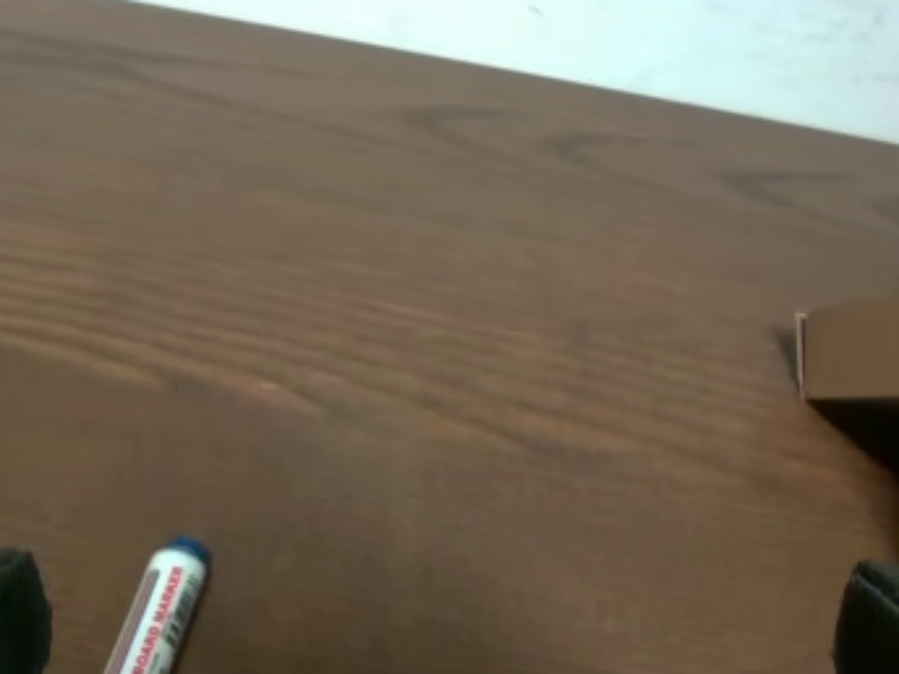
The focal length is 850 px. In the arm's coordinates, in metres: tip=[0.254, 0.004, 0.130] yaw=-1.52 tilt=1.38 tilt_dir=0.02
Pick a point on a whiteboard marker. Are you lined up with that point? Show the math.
Whiteboard marker: pixel (171, 589)
Spot straight below the gripper: below the picture
Offset right in the picture ≈ -0.053 m
Offset up in the picture ≈ 0.081 m
Picture right, in the arm's axes = (cos(yaw), sin(yaw)) = (cos(-1.52), sin(-1.52)) = (0.051, -0.999)
Picture up, in the arm's axes = (-sin(yaw), cos(yaw)) = (0.999, 0.051)
Move = offset right * picture right + offset up * picture up = -0.053 * (0.051, -0.999) + 0.081 * (0.999, 0.051) = (0.078, 0.057) m
Goal = tip + move = (0.254, 0.004) + (0.078, 0.057) = (0.332, 0.061) m
Distance to move = sqrt(0.078^2 + 0.057^2) = 0.097 m
Lined up (within 0.02 m)? 0.097 >= 0.02, so no
